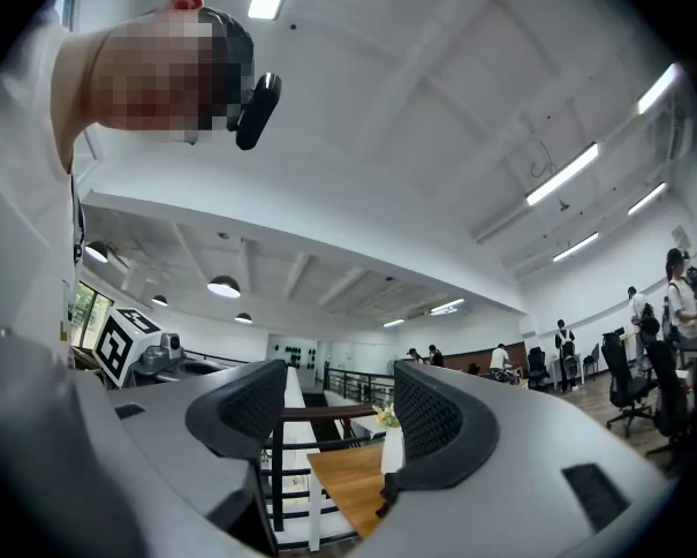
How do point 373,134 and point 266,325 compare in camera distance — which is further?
point 266,325

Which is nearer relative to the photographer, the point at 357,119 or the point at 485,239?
the point at 357,119

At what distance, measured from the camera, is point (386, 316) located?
23.336 feet

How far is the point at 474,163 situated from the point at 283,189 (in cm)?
245.8

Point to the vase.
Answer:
[392, 451]

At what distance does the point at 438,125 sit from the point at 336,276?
3994 mm

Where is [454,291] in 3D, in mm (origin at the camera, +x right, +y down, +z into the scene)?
(1378, 161, 2080)

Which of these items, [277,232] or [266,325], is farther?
[266,325]

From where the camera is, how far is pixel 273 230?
1161 mm

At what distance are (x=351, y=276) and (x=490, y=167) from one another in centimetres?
364.6

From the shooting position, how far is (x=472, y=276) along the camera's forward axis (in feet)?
7.65

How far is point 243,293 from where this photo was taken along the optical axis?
19.337ft

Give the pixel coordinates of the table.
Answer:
(346,485)

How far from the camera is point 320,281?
17.178 feet

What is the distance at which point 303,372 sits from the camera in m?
6.59

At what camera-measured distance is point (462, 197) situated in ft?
7.68

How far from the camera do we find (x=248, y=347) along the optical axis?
558.9 cm

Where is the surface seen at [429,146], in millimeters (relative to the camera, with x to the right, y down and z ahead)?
(1030, -1654, 1774)

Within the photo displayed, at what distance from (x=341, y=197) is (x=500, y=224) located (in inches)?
114.68
